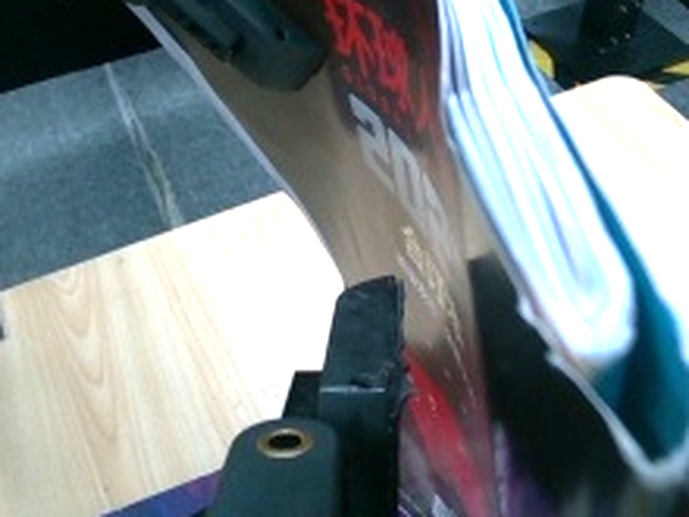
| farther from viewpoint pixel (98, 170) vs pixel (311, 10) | pixel (98, 170) |
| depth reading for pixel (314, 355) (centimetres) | 41.4 |
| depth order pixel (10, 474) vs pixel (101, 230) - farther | pixel (101, 230) |
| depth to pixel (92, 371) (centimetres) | 41.9 |
